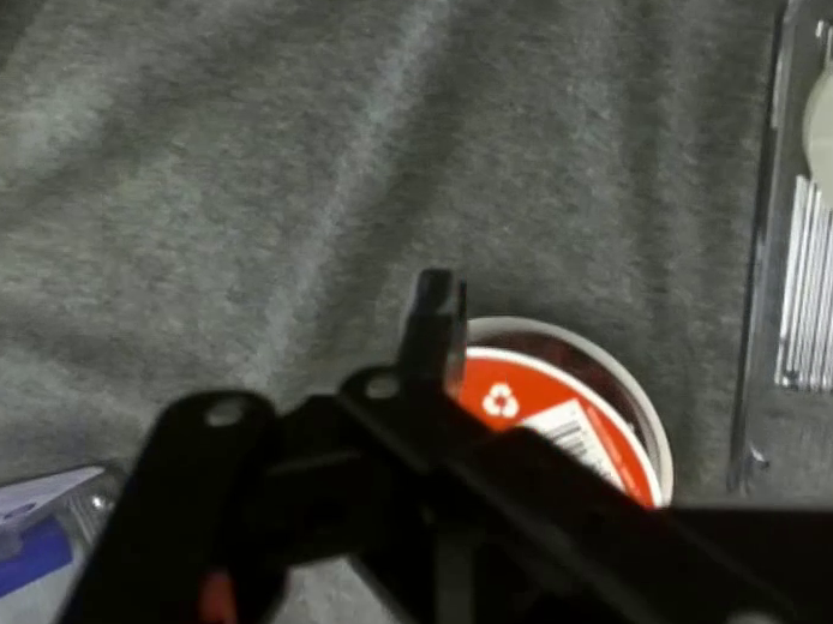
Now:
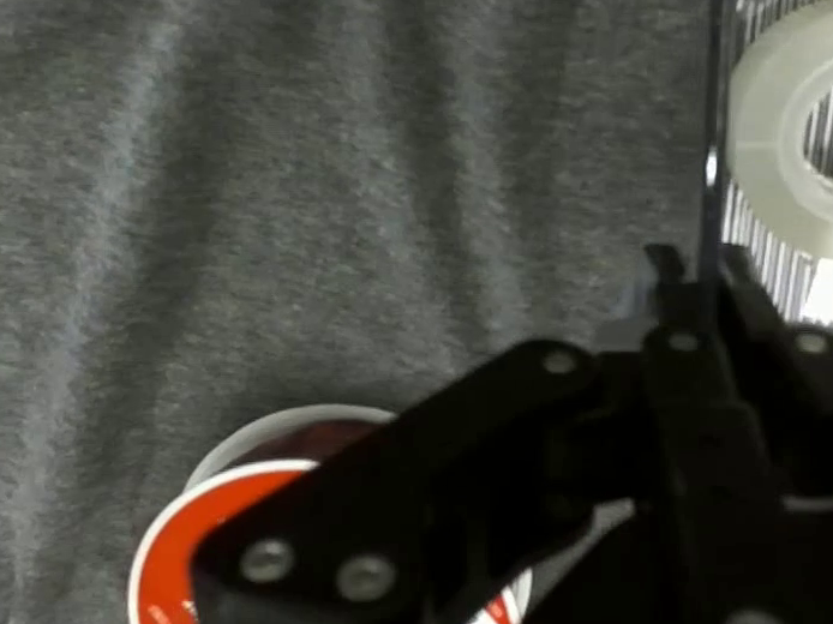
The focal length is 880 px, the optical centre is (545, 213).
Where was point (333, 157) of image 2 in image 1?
[558, 104]
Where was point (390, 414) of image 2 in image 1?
[570, 331]
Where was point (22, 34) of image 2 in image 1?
out of view
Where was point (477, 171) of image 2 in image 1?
[676, 127]
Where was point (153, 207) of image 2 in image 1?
[411, 127]
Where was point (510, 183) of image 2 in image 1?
[703, 140]
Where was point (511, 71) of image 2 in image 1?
[718, 46]
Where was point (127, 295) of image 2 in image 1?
[372, 202]
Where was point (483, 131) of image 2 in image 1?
[686, 94]
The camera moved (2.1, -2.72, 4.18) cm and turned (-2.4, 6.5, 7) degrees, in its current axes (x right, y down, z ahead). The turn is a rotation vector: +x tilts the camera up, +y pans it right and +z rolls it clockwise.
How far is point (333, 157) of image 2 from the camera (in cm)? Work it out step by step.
Same point in image 1: (558, 104)
Lens distortion: small
With the camera's turn undone = (558, 104) rotated by (2.4, -6.5, -7) degrees = (442, 71)
Shift in x = 442 − 333 = 109 px
Pixels from centre = 442 − 545 = -103 px
Depth = (focal length × move right − pixels from centre × move ahead) / shift = (880 × 2.1 − (-103) × 4.18) / 109 = (1848 − (-430.54)) / 109 = 2278.54 / 109 = 20.9 cm
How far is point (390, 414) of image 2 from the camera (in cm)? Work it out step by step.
Same point in image 1: (570, 331)
Lens distortion: small
With the camera's turn undone = (570, 331) rotated by (2.4, -6.5, -7) degrees = (482, 296)
Shift in y = 296 − 414 = -118 px
Pixels from centre = 296 − 213 = 83 px
Depth = (focal length × move down − pixels from centre × move ahead) / shift = (880 × (-2.72) − 83 × 4.18) / (-118) = (-2393.6 − 346.94) / (-118) = -2740.54 / (-118) = 23.2 cm
